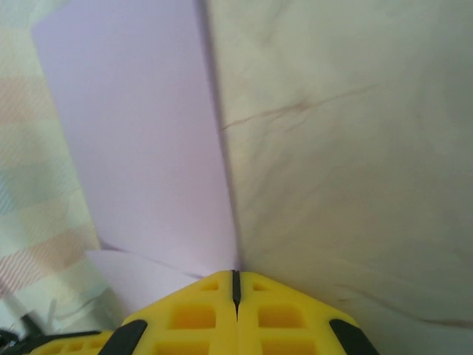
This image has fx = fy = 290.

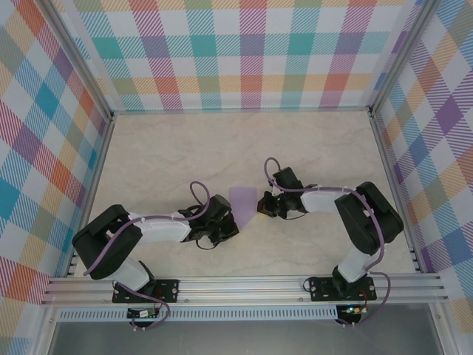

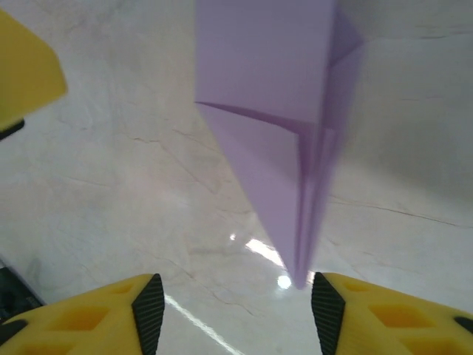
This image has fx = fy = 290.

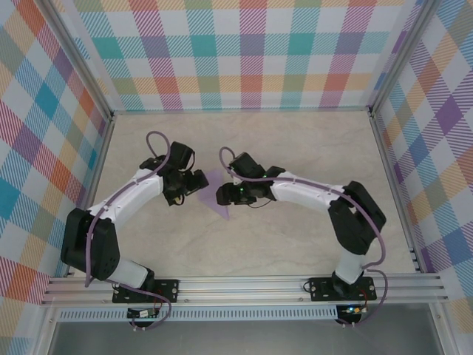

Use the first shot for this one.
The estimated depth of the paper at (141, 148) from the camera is 11 centimetres.
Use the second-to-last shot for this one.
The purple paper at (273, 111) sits 17 centimetres from the camera.
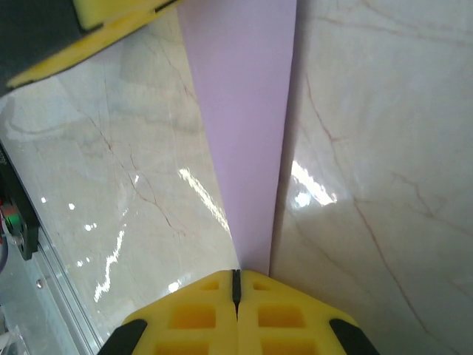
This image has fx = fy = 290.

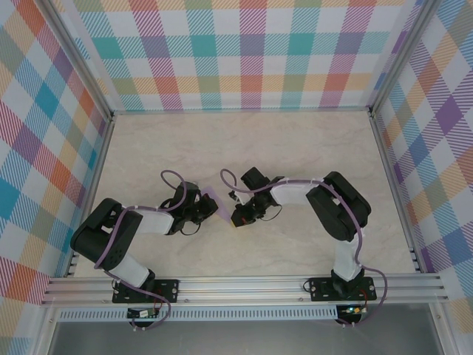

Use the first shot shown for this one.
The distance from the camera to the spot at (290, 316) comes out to 7 centimetres.
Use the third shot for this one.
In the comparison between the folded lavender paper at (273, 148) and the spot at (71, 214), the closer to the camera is the folded lavender paper at (273, 148).
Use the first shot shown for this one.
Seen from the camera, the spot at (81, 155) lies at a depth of 15 centimetres.
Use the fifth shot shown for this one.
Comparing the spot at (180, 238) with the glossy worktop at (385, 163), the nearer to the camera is the glossy worktop at (385, 163).
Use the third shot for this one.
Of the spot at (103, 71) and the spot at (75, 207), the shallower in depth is the spot at (103, 71).
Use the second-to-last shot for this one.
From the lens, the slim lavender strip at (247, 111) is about 8 centimetres away.
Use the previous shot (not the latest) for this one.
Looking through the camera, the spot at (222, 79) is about 8 centimetres away.
